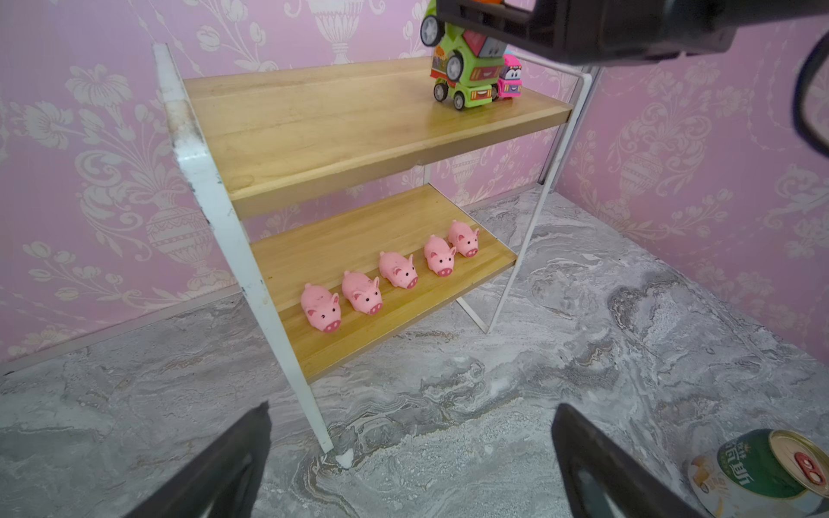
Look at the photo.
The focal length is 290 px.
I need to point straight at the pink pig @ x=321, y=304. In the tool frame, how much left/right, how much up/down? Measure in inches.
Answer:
left 3.4 in, down 3.0 in
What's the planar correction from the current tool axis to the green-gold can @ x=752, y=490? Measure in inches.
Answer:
right 13.4 in, down 9.4 in
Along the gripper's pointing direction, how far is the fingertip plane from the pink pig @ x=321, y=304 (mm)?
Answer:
162 mm
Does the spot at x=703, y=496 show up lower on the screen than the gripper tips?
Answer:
yes
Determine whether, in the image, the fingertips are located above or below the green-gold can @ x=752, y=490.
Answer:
above
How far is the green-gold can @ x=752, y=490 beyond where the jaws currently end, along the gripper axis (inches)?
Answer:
3.8 in
